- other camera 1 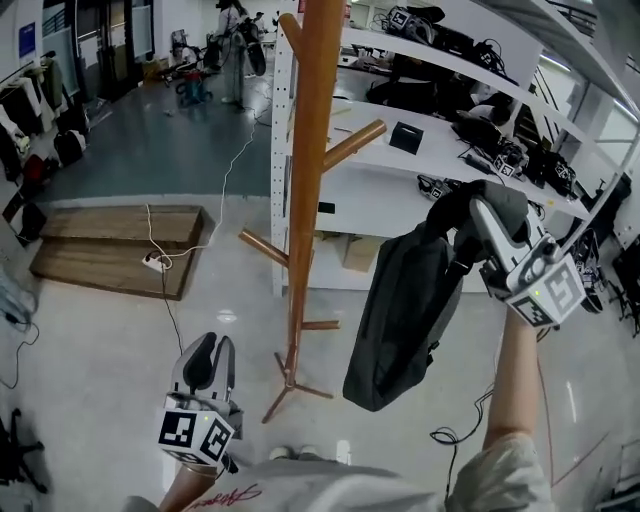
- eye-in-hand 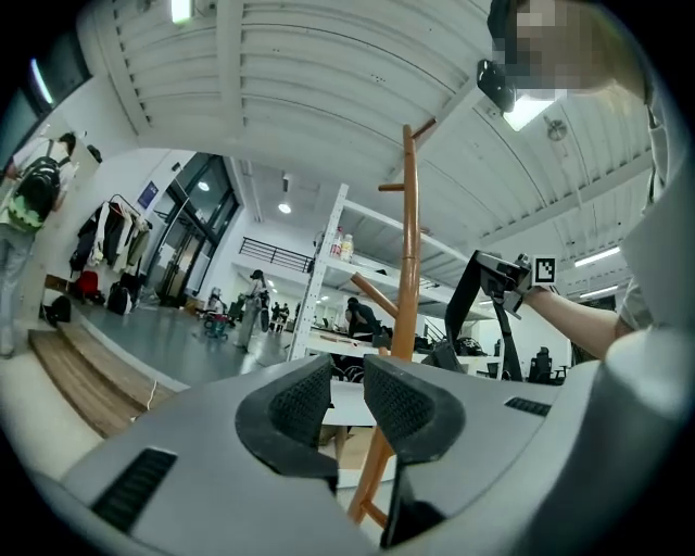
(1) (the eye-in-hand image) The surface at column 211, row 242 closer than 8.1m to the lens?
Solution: yes
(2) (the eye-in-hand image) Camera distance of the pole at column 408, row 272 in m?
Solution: Depth: 0.25m.
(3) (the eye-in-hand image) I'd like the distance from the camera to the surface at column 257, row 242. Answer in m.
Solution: Looks like 6.51m.
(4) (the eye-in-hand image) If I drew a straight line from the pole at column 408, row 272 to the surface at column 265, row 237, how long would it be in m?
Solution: Estimated: 7.60m.
